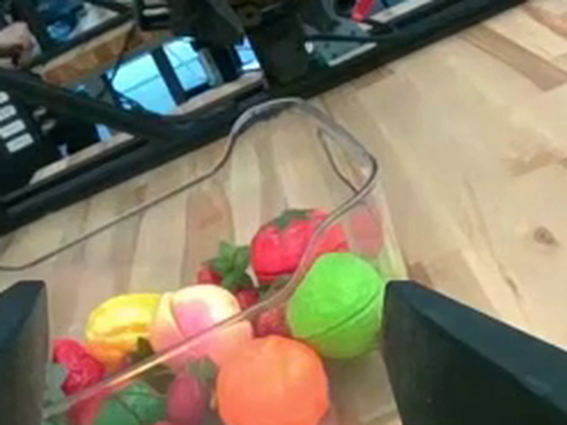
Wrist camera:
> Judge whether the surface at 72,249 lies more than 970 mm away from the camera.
No.
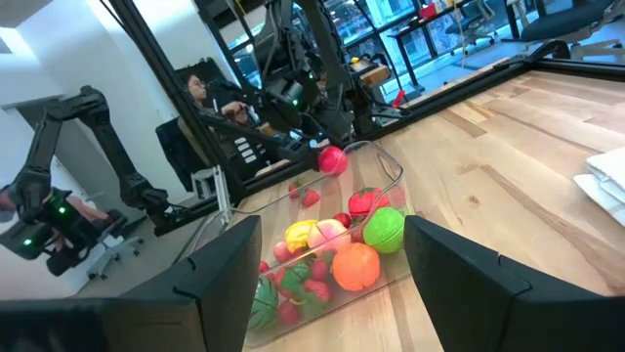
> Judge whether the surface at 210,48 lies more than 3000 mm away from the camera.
Yes.
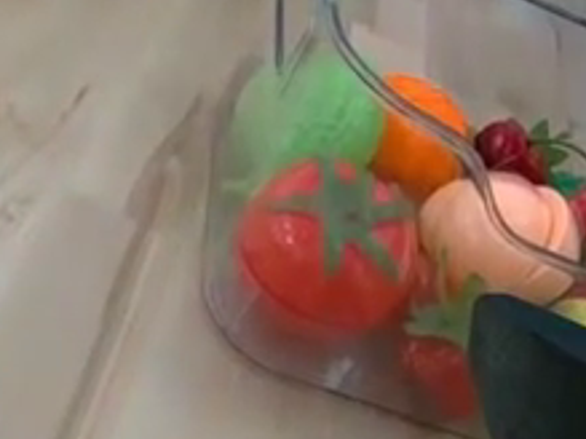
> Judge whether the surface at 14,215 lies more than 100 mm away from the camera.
Yes.
